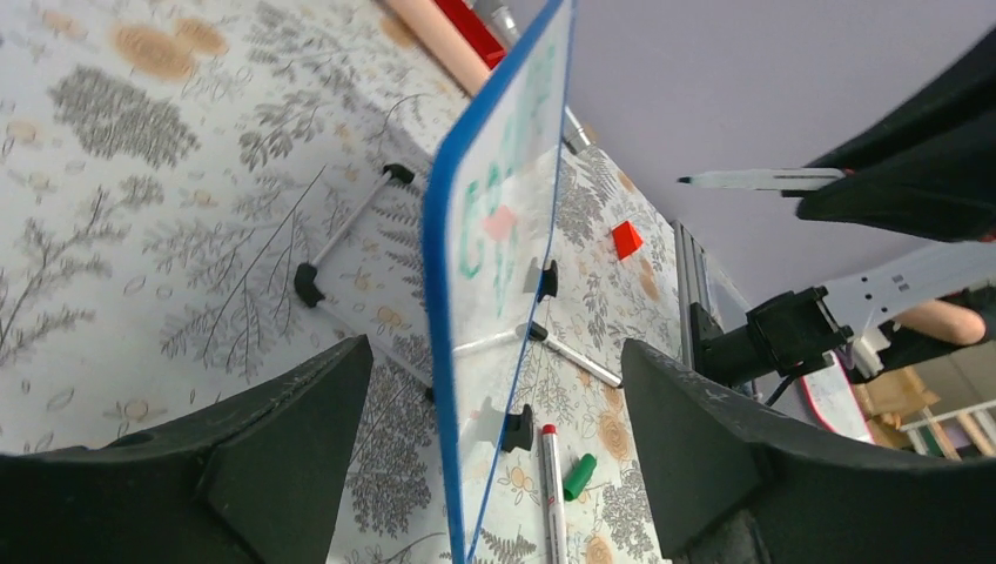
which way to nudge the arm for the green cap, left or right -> Hmm, right.
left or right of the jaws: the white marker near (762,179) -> Hmm, right.
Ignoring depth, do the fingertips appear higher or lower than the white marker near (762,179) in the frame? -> The fingertips are lower in the frame.
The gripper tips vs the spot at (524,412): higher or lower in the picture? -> The gripper tips are higher in the picture.
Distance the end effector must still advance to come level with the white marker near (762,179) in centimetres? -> The white marker near (762,179): 10.8 cm.
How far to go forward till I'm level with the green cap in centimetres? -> About 3.8 cm.
